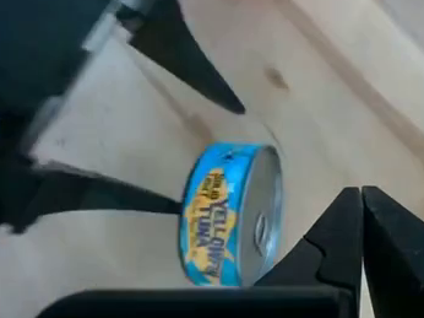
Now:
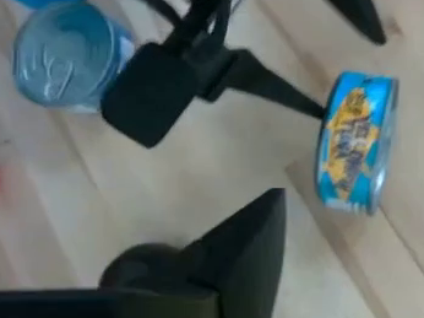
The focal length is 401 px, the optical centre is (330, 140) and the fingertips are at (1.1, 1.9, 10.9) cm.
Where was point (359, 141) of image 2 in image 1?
[219, 227]
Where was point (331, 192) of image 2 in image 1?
[201, 278]
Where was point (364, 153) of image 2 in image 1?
[225, 239]
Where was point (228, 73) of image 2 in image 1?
[35, 198]
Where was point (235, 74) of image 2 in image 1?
[50, 195]
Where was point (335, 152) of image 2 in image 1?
[196, 241]
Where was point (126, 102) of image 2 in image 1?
out of view
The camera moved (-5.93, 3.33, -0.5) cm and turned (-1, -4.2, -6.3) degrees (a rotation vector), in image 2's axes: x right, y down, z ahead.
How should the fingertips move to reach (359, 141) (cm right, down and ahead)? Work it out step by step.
Match in image 1: (219, 227)
Lens distortion: small
Corrected for the turn = (219, 227) rotated by (1, 4.2, 6.3) degrees = (242, 207)
Disparity in x = 242 - 359 = -117 px
Pixels from centre = 242 - 330 = -88 px
Depth = (focal length * move right - pixels from centre * move ahead) / disparity = (401 * (-5.93) - (-88) * (-0.5)) / (-117) = (-2377.93 - 44) / (-117) = -2421.93 / (-117) = 20.7 cm
Right of the camera = (x - centre x) * depth / focal length = (359 - 330) * 20.7 / 401 = 1.5 cm
Down from the camera = (y - centre y) * depth / focal length = (141 - 140) * 20.7 / 401 = 0.1 cm
Offset = (right, down, depth) - fingertips = (1.5, 0.1, 20.7) - (1.1, 1.9, 10.9) = (0.4, -1.8, 9.8) cm
Would closing now pinch that exact spot? no
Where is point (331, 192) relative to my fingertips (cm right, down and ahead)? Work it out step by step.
Match in image 1: (201, 278)
Lens distortion: small
Corrected for the turn = (201, 278) rotated by (1, 4.2, 6.3) degrees = (220, 254)
Disparity in x = 220 - 331 = -111 px
Pixels from centre = 220 - 330 = -110 px
Depth = (focal length * move right - pixels from centre * move ahead) / disparity = (401 * (-5.93) - (-110) * (-0.5)) / (-111) = (-2377.93 - 55) / (-111) = -2432.93 / (-111) = 21.9 cm
Right of the camera = (x - centre x) * depth / focal length = (331 - 330) * 21.9 / 401 = 0.1 cm
Down from the camera = (y - centre y) * depth / focal length = (192 - 140) * 21.9 / 401 = 2.8 cm
Offset = (right, down, depth) - fingertips = (0.1, 2.8, 21.9) - (1.1, 1.9, 10.9) = (-1.0, 0.9, 11.0) cm
Would closing now pinch that exact spot? no
